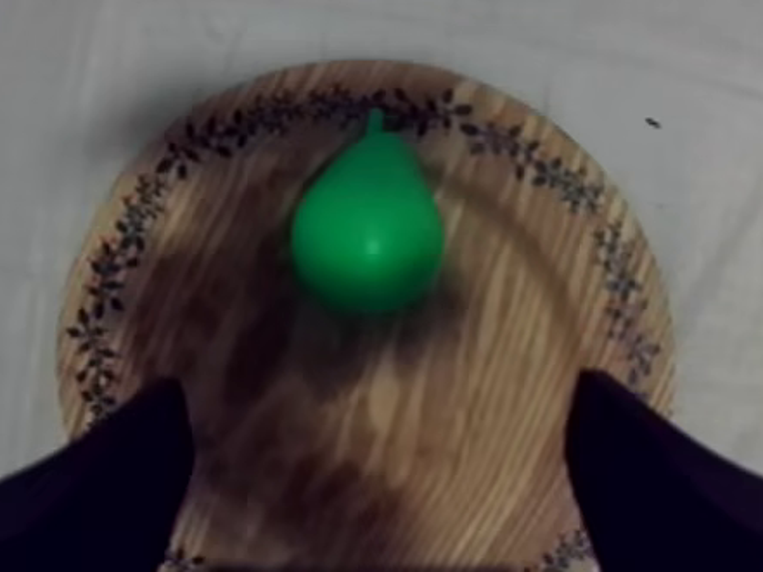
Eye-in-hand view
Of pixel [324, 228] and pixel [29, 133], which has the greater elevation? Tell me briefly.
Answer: It's pixel [324, 228].
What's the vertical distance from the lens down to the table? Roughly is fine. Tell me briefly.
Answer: It's 322mm up.
